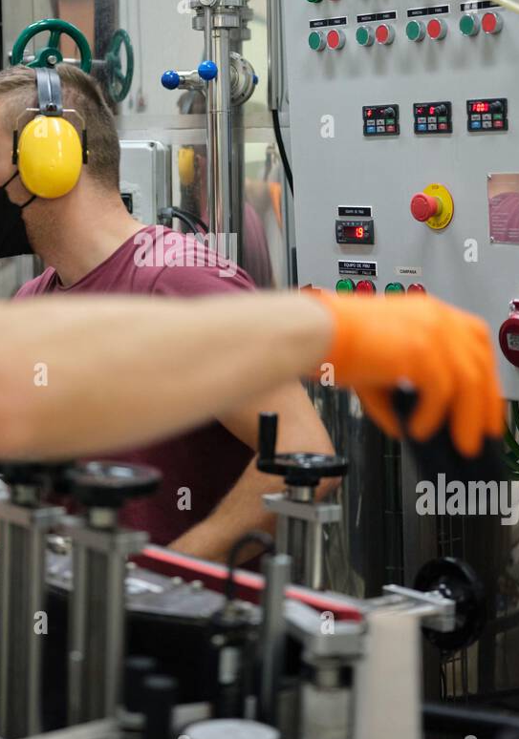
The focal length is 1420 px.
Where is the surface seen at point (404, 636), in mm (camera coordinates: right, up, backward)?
(98, -181, -981)

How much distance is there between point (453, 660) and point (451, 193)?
963 mm

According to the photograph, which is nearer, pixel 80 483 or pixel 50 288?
pixel 80 483

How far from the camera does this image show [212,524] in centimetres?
197

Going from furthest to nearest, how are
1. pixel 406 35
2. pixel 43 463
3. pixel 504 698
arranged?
pixel 504 698 → pixel 406 35 → pixel 43 463

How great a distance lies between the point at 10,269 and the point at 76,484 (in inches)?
94.3

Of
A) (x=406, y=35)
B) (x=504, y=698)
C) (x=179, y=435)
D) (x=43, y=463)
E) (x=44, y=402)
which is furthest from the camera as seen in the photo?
(x=504, y=698)

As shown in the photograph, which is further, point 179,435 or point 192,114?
point 192,114

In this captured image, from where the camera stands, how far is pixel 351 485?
2.80 m

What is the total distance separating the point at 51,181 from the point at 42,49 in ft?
3.57

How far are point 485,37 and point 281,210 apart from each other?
82 centimetres

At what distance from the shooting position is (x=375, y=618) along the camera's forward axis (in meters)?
0.98

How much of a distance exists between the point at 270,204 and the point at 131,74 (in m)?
0.49

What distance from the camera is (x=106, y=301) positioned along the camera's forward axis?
3.11 feet

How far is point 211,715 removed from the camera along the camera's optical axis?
107 centimetres

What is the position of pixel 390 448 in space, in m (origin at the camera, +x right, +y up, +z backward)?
(0.26, -0.15, -2.82)

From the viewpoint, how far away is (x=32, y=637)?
3.72 ft

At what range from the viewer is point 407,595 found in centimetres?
133

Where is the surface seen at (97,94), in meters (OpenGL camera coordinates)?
(-0.27, 0.46, -2.34)

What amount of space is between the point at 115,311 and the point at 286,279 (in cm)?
208

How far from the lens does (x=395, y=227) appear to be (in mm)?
2500

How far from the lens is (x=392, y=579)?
2.84 m

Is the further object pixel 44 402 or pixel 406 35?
pixel 406 35
